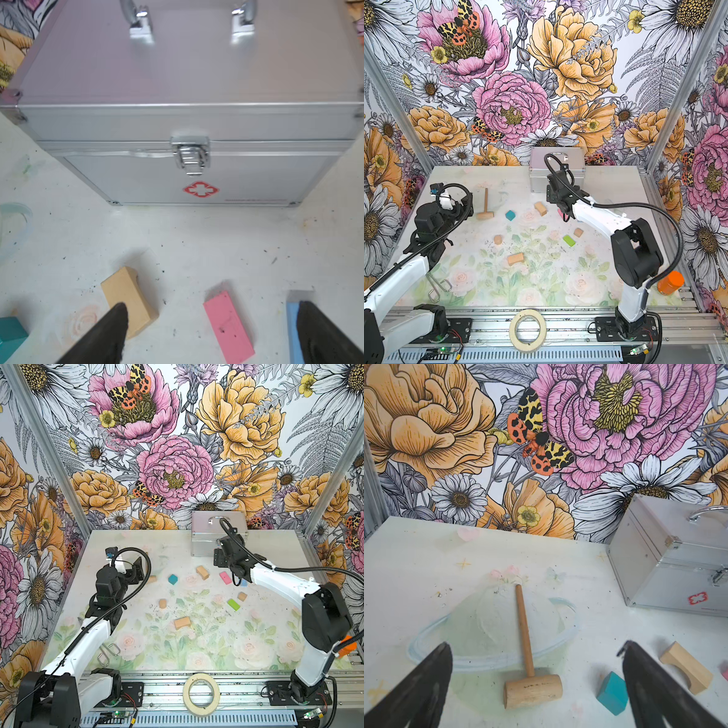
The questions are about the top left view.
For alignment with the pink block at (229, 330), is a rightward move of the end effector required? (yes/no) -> Yes
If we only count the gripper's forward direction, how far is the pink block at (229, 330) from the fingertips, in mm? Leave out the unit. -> 68
